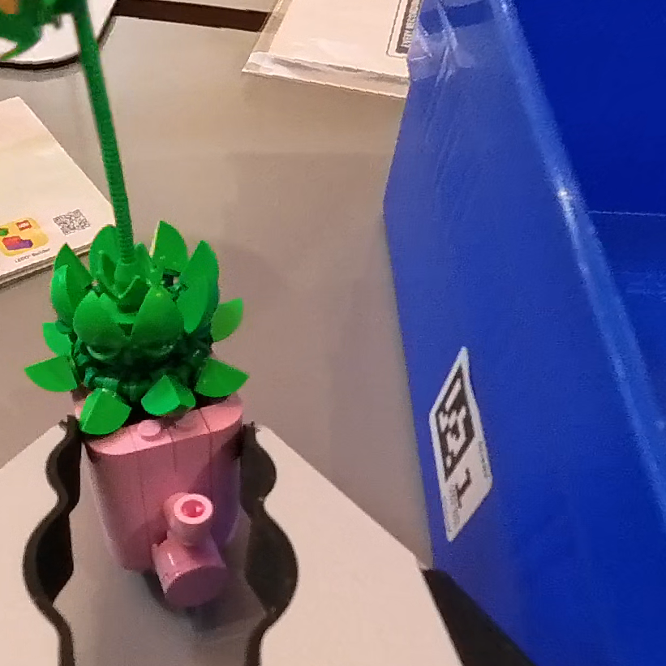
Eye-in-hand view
The image puts the spot at (204, 81) at a depth of 329mm.
From the lens, the spot at (109, 379) is about 128mm away.
The camera depth at the spot at (83, 351) is 130mm.
Relative to the camera, the spot at (34, 515) sits at a depth of 90mm.
The camera depth at the spot at (627, 224) is 294mm.
